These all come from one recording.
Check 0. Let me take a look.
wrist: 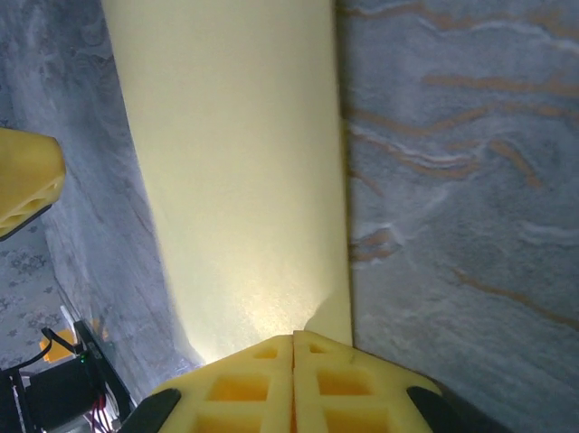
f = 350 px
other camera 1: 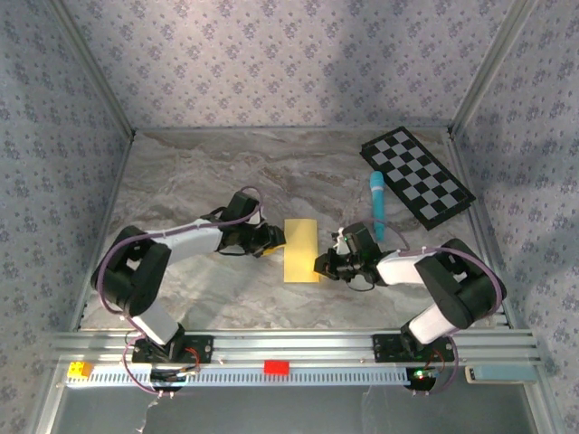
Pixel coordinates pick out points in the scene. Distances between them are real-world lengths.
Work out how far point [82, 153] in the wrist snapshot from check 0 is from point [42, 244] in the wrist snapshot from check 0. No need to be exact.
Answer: about 48 centimetres
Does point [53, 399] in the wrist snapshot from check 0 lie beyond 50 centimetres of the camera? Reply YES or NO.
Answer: NO
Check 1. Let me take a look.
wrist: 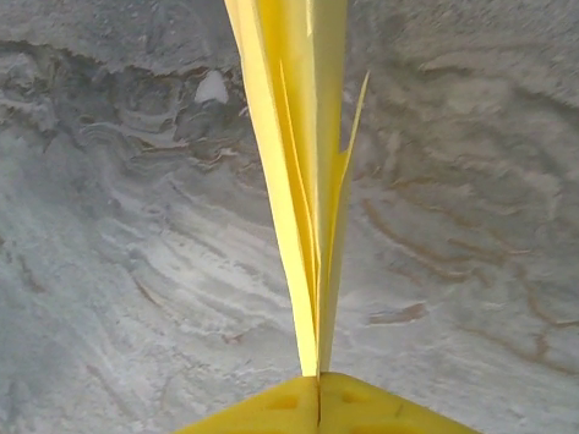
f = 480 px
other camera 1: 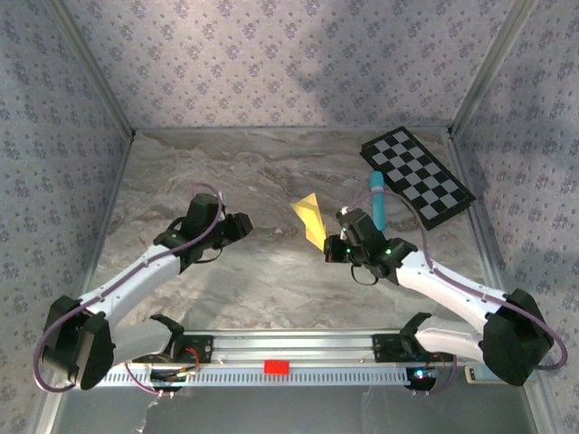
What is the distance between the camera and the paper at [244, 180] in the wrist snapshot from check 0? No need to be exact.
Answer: about 10 centimetres
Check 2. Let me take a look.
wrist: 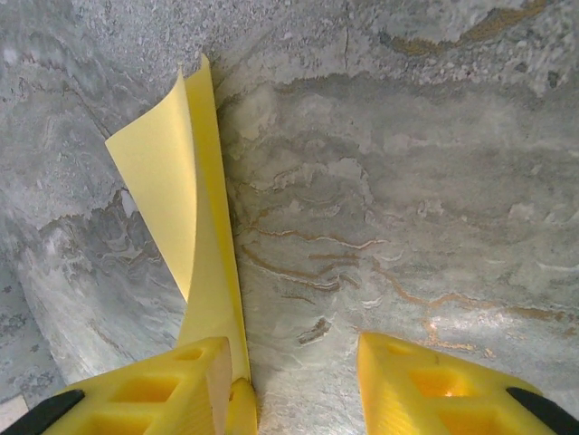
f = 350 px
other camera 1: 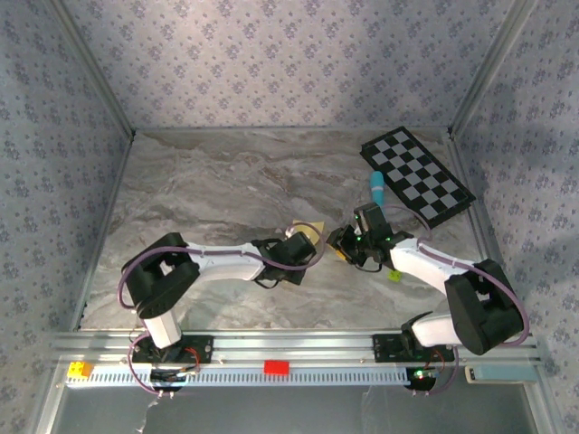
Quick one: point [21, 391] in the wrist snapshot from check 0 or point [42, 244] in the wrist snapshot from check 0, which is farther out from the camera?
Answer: point [42, 244] in the wrist snapshot from check 0
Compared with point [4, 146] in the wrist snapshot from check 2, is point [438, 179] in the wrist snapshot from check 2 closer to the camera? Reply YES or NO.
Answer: YES
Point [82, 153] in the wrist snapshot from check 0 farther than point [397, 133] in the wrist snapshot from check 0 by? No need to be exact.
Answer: about 19 centimetres
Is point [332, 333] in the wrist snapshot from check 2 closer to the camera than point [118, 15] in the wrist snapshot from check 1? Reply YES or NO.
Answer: YES
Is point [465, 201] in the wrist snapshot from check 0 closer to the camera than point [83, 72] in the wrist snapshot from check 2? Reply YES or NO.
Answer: YES
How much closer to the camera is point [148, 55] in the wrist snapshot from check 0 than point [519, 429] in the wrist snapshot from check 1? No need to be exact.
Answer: 4 centimetres
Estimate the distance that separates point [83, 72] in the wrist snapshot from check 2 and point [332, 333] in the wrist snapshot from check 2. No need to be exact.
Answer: about 21 centimetres
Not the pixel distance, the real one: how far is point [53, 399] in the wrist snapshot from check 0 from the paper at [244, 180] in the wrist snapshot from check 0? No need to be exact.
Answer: about 41 centimetres
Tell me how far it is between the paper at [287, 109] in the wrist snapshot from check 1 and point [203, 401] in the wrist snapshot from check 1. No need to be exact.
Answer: about 18 centimetres
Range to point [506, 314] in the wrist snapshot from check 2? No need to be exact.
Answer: about 10 centimetres
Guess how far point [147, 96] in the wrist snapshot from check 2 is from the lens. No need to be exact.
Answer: about 18 centimetres
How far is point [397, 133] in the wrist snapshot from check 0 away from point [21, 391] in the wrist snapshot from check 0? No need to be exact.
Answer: about 46 centimetres
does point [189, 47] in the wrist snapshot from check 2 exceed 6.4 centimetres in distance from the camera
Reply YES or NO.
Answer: YES
